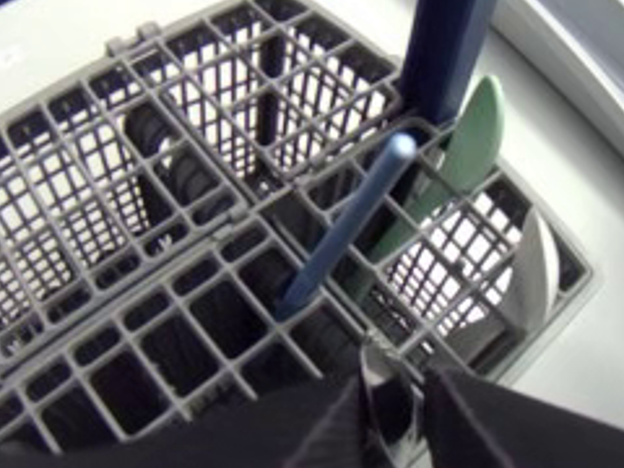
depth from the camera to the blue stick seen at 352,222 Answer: 9.5 centimeters
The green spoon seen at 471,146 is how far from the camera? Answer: 15.0 centimeters
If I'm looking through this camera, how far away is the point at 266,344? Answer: 13.0 centimeters
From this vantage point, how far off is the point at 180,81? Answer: 16.9 centimeters
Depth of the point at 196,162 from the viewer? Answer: 15.7 centimeters
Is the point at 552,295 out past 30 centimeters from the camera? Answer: no
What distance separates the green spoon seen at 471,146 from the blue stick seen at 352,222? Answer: 6.9 centimeters
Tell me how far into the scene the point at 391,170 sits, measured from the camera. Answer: 8.0 centimeters
